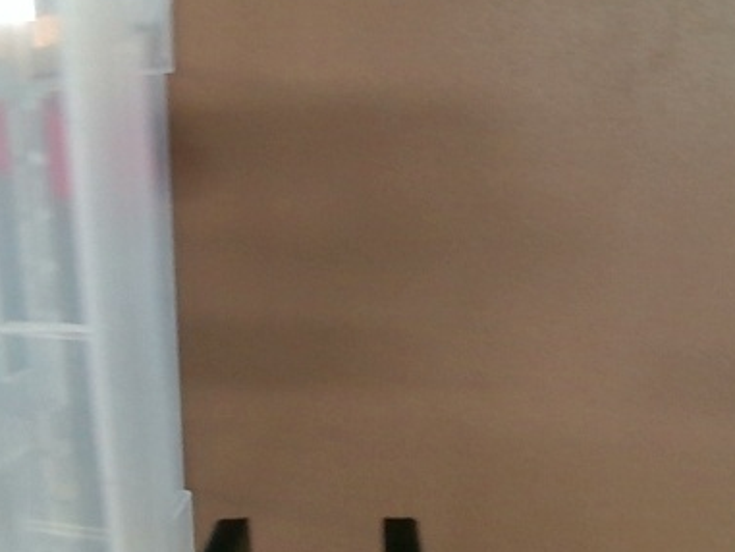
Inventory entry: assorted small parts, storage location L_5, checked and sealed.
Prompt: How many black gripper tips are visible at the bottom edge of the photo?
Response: Two

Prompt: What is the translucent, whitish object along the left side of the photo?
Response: It is a translucent plastic storage container with items inside.

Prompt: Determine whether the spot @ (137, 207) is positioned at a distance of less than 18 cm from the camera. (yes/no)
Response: No.

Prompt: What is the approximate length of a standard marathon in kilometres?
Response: About 42 kilometres

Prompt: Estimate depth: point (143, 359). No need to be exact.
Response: Close to 30 cm.

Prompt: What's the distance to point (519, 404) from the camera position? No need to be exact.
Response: Depth: 32 cm.

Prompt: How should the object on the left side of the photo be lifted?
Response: It should be held firmly and kept level so that its contents do not shift or spill.

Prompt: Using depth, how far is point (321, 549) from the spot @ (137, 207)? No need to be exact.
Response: Close to 18 cm.

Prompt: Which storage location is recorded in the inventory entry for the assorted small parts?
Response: L_5

